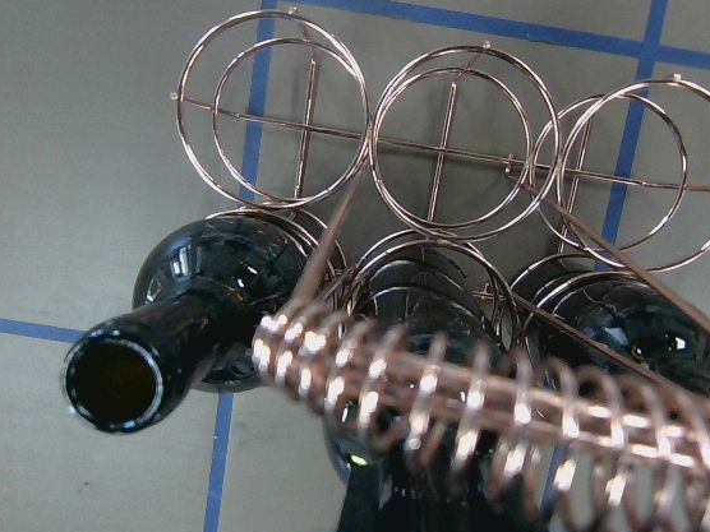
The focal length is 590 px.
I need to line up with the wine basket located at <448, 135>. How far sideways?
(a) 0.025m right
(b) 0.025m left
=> (a)
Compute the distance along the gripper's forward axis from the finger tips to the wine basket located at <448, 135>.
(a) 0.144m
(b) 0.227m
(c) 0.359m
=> (b)
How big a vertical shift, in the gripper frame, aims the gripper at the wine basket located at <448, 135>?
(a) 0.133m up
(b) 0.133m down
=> (a)
